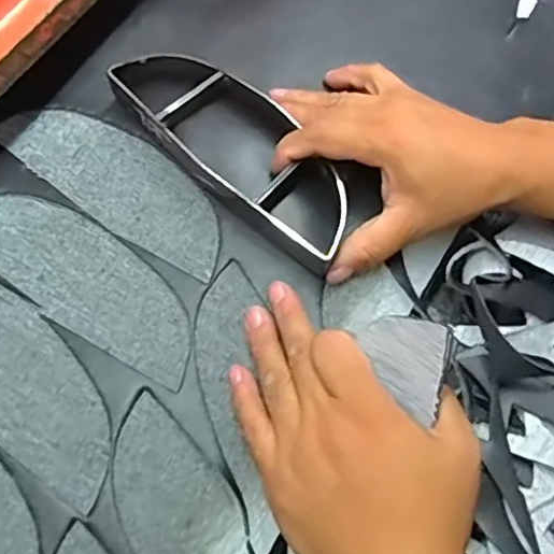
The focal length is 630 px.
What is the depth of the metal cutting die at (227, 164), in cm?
39.7
